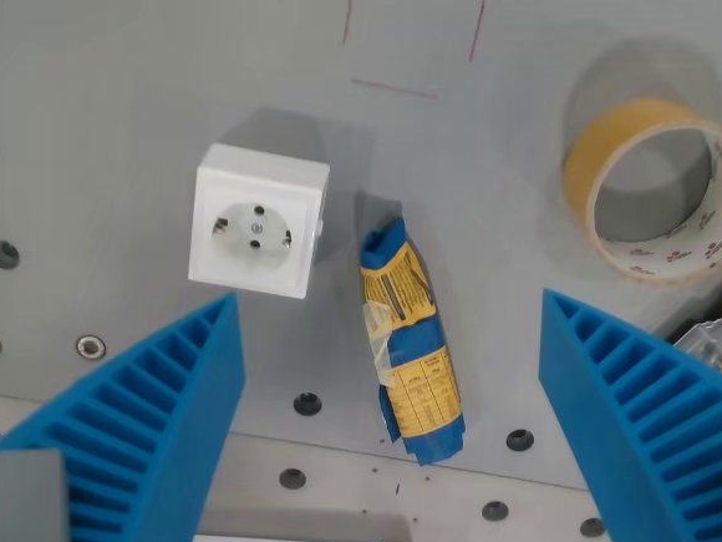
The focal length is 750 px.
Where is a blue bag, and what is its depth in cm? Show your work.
Position in the image: (410, 344)
Edges: (380, 225), (433, 462)
Apparent size = sqrt((433 - 380)**2 + (462 - 225)**2) = 243 px
Real size ~ 14.9 cm
Depth = focal length * real size / apparent size = 750 * 14.9 / 243 = 46.0 cm
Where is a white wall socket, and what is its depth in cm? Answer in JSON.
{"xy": [257, 237], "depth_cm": 39.3}
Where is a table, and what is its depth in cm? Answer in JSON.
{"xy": [136, 100], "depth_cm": 39.1}
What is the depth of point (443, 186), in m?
0.414
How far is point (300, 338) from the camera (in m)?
0.457
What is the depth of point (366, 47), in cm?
38.1
